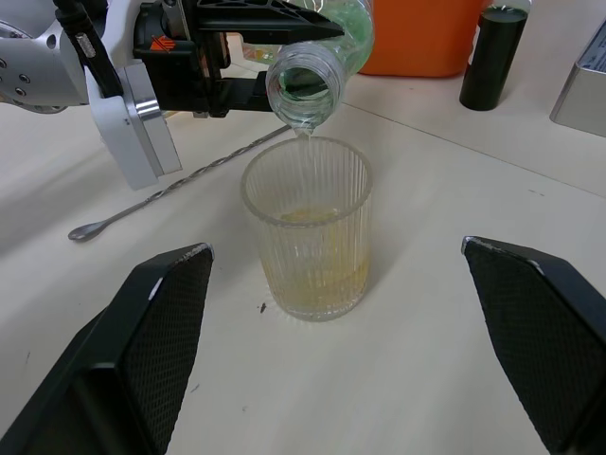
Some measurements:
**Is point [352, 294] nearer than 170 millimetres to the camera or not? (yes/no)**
No.

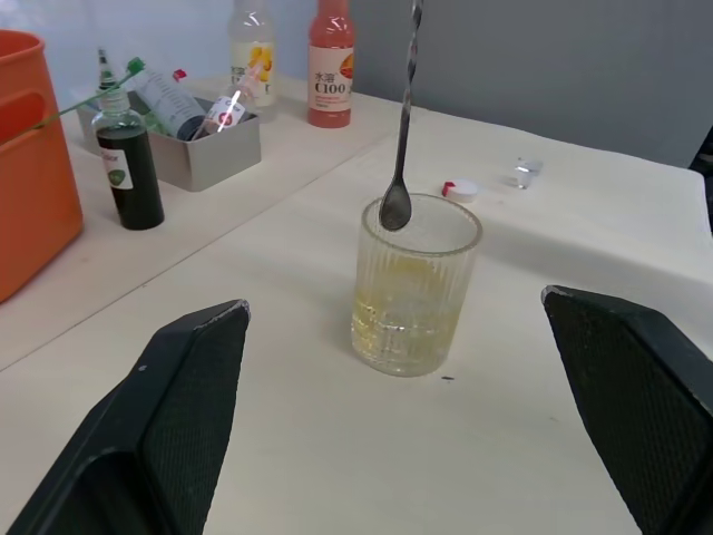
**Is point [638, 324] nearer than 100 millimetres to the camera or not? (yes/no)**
Yes.

